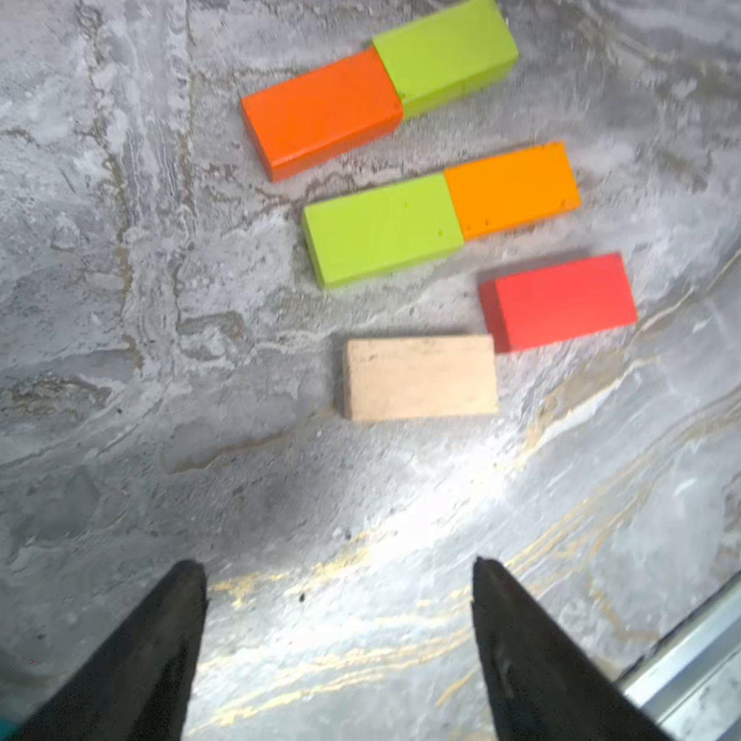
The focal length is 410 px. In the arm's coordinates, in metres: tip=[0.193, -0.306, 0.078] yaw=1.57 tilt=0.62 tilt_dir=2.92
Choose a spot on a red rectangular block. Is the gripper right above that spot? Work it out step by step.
Red rectangular block: at (558, 301)
Where the gripper would land: (313, 513)
Gap right in the picture ≈ 0.099 m
Gap up in the picture ≈ 0.079 m
Picture right, in the arm's axes = (cos(yaw), sin(yaw)) = (cos(1.57), sin(1.57)) = (0.001, 1.000)
Picture up, in the arm's axes = (-sin(yaw), cos(yaw)) = (-1.000, 0.001)
Move = gap right · picture right + gap up · picture up = 0.099 · (0.001, 1.000) + 0.079 · (-1.000, 0.001) = (-0.079, 0.099) m
New position = tip + move = (0.193, -0.306) + (-0.079, 0.099) = (0.114, -0.207) m
Length of the move = √((-0.079)² + 0.099²) = 0.127 m
Lined up (within 0.02 m)? 0.127 ≥ 0.02, so no
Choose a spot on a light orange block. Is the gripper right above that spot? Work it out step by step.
Light orange block: at (513, 189)
Where the gripper would land: (313, 513)
Gap right in the picture ≈ 0.081 m
Gap up in the picture ≈ 0.122 m
Picture right, in the arm's axes = (cos(yaw), sin(yaw)) = (cos(1.57), sin(1.57)) = (0.001, 1.000)
Picture up, in the arm's axes = (-sin(yaw), cos(yaw)) = (-1.000, 0.001)
Move = gap right · picture right + gap up · picture up = 0.081 · (0.001, 1.000) + 0.122 · (-1.000, 0.001) = (-0.122, 0.081) m
New position = tip + move = (0.193, -0.306) + (-0.122, 0.081) = (0.071, -0.225) m
Length of the move = √((-0.122)² + 0.081²) = 0.146 m
Lined up (within 0.02 m)? 0.146 ≥ 0.02, so no
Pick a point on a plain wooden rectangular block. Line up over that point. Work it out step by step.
Plain wooden rectangular block: at (421, 378)
Where the gripper would land: (313, 513)
Gap right in the picture ≈ 0.040 m
Gap up in the picture ≈ 0.049 m
Picture right, in the arm's axes = (cos(yaw), sin(yaw)) = (cos(1.57), sin(1.57)) = (0.001, 1.000)
Picture up, in the arm's axes = (-sin(yaw), cos(yaw)) = (-1.000, 0.001)
Move = gap right · picture right + gap up · picture up = 0.040 · (0.001, 1.000) + 0.049 · (-1.000, 0.001) = (-0.049, 0.040) m
New position = tip + move = (0.193, -0.306) + (-0.049, 0.040) = (0.144, -0.266) m
Length of the move = √((-0.049)² + 0.040²) = 0.063 m
Already lined up (within 0.02 m)? 0.063 ≥ 0.02, so no
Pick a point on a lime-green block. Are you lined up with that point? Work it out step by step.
Lime-green block: at (381, 232)
Where the gripper would land: (313, 513)
Gap right in the picture ≈ 0.024 m
Gap up in the picture ≈ 0.102 m
Picture right, in the arm's axes = (cos(yaw), sin(yaw)) = (cos(1.57), sin(1.57)) = (0.001, 1.000)
Picture up, in the arm's axes = (-sin(yaw), cos(yaw)) = (-1.000, 0.001)
Move = gap right · picture right + gap up · picture up = 0.024 · (0.001, 1.000) + 0.102 · (-1.000, 0.001) = (-0.102, 0.024) m
New position = tip + move = (0.193, -0.306) + (-0.102, 0.024) = (0.091, -0.282) m
Length of the move = √((-0.102)² + 0.024²) = 0.105 m
Lined up (within 0.02 m)? 0.105 ≥ 0.02, so no
